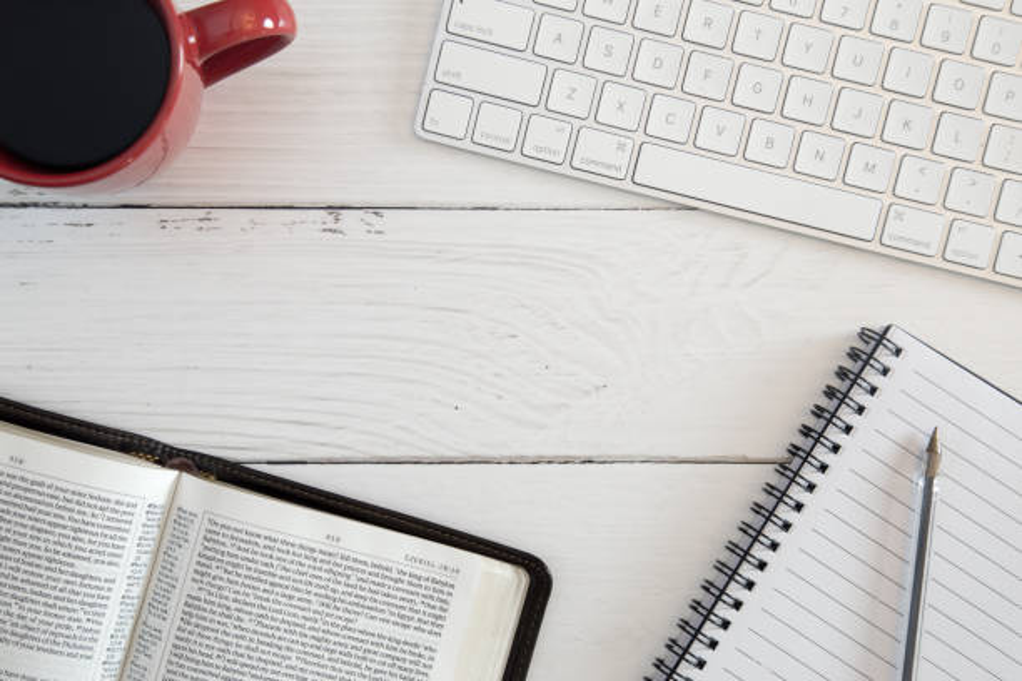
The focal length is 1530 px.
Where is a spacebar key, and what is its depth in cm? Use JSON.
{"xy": [757, 192], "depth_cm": 56.9}
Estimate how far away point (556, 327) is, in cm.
58.1
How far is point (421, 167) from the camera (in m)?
0.577
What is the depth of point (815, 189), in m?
0.568
